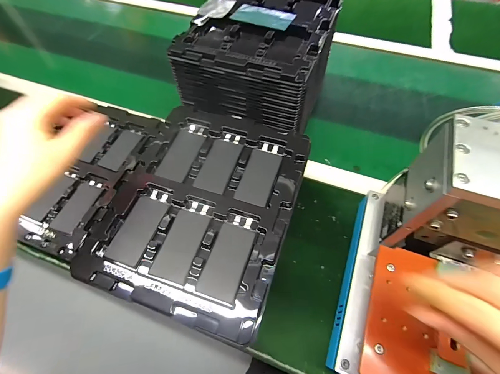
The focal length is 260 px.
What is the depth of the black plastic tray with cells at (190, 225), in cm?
33.1
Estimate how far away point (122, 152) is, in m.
0.465
